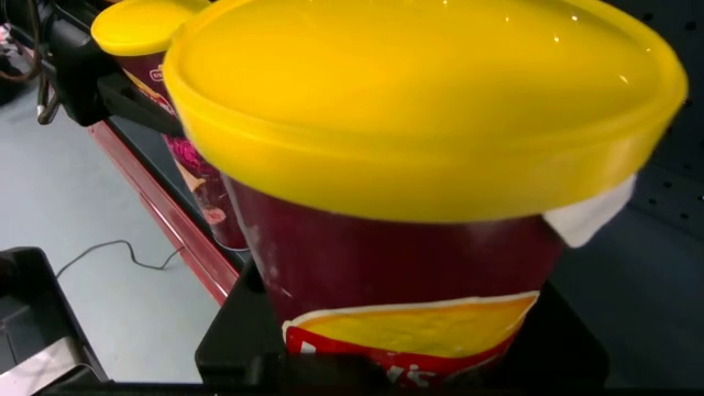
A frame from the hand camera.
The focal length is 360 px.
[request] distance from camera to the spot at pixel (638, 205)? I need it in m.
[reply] 0.320 m
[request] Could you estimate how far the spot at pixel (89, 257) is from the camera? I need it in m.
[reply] 1.455 m
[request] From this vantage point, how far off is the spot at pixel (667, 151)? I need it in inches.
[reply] 11.2 in
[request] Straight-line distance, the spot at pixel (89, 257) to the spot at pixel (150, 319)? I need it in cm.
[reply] 44.3 cm
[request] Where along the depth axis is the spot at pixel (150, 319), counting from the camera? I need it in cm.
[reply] 126.3 cm
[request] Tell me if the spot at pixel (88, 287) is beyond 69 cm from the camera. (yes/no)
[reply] yes
